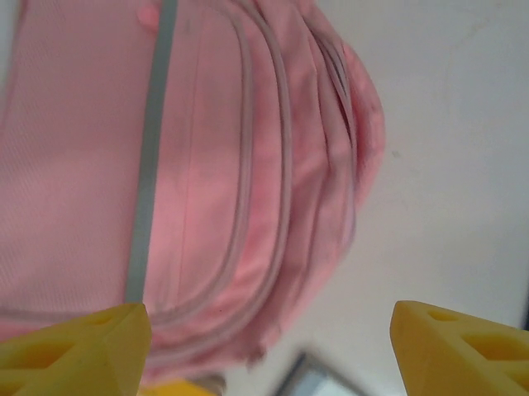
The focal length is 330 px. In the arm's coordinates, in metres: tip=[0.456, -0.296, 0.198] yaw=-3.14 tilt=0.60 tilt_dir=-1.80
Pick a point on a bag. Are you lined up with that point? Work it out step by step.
Bag: pixel (195, 139)
Spot straight below the gripper: (244, 278)
Gap right in the picture ≈ -0.029 m
Gap up in the picture ≈ 0.082 m
Picture right, in the arm's axes = (cos(yaw), sin(yaw)) = (cos(-3.14), sin(-3.14)) = (-1.000, -0.002)
Picture up, in the arm's axes = (-sin(yaw), cos(yaw)) = (0.002, -1.000)
Move = gap right × picture right + gap up × picture up = -0.029 × (-1.000, -0.002) + 0.082 × (0.002, -1.000) = (0.029, -0.082) m
Target = tip + move = (0.456, -0.296) + (0.029, -0.082) = (0.485, -0.378) m
Length of the move = √(0.029² + (-0.082)²) = 0.087 m
Lined up (within 0.02 m)? 0.087 ≥ 0.02, so no
